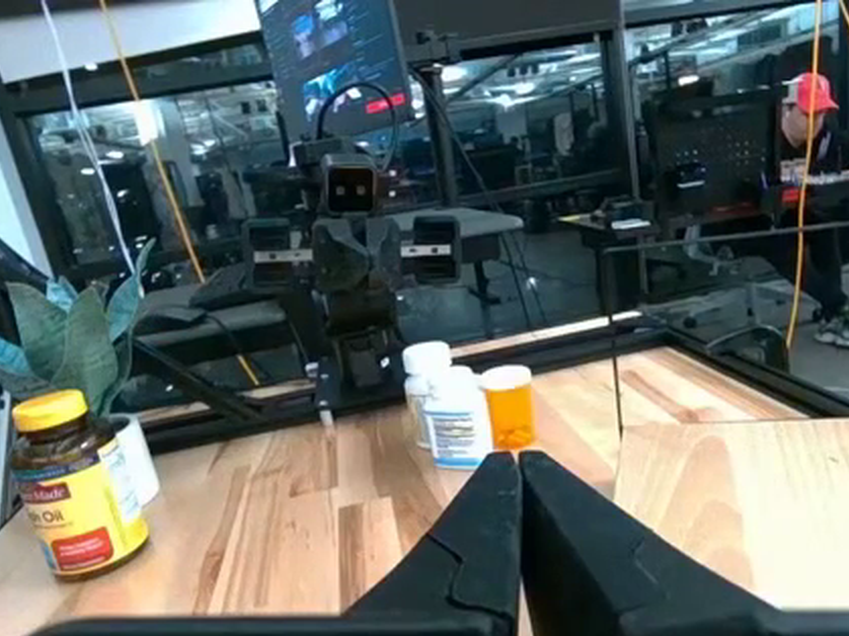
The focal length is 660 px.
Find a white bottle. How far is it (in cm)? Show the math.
Position in the image: (456, 414)
Edge pixels: (450, 370), (464, 468)
Size in the image = sqrt((464 - 450)^2 + (468 - 370)^2) = 99 px
Real size: about 8.5 cm
Distance = focal length * real size / size in the image = 660 * 8.5 / 99 = 56.7 cm
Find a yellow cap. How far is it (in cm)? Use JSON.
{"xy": [55, 408], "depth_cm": 46.3}
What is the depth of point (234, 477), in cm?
62.2
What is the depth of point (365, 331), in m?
0.74
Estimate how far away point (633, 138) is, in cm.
352.0
